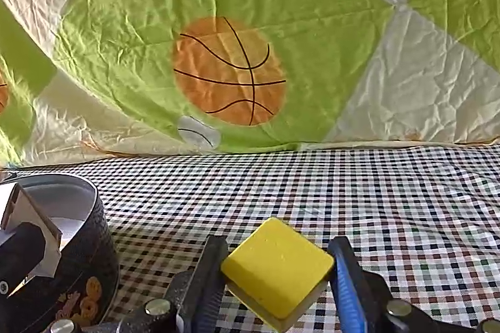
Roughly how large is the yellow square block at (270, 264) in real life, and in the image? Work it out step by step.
Real size: about 3.2 cm
Opposite edges: (244, 240), (312, 303)
Size in pixels = sqrt((312 - 244)^2 + (303 - 240)^2) = 93 px
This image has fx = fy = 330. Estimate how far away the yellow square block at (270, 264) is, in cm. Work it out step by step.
Distance = focal length * real size / size in pixels = 330 * 3.2 / 93 = 11.4 cm
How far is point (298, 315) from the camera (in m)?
0.100
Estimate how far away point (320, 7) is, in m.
0.391
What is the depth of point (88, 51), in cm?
43.2
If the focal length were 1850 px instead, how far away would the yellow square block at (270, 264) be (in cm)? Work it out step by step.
Distance = focal length * real size / size in pixels = 1850 * 3.2 / 93 = 63.7 cm
